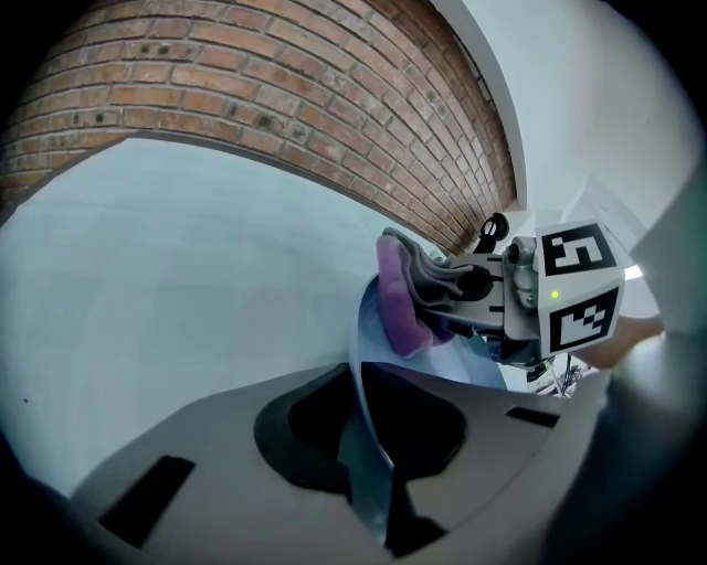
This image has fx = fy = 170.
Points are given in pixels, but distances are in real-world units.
Q: Measure how far the spot at x=373, y=350 and the spot at x=491, y=205 are from each other.
A: 1.316 metres
Q: what is distance of the spot at x=230, y=199 to the camera
A: 0.169 metres
Q: which of the spot at x=352, y=144 and the spot at x=242, y=195 does the camera see from farther away
A: the spot at x=352, y=144
Q: Checking: how far is the spot at x=423, y=286 from my camera right now?
A: 0.142 metres
